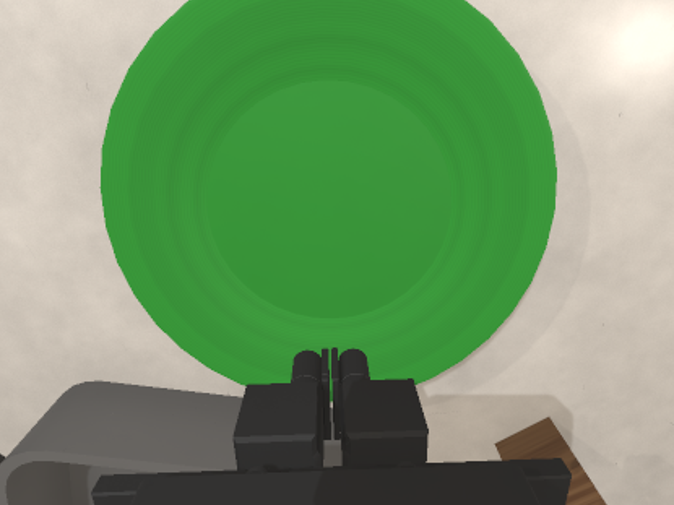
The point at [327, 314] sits 0.296 m from the camera.
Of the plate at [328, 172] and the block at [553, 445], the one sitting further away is the block.
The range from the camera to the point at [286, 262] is 0.283 m.
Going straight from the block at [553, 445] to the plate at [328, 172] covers 0.247 m.
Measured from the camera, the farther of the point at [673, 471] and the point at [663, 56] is the point at [673, 471].
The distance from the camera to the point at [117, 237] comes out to 0.258 m.
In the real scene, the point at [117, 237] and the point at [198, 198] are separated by 0.052 m, point to point.
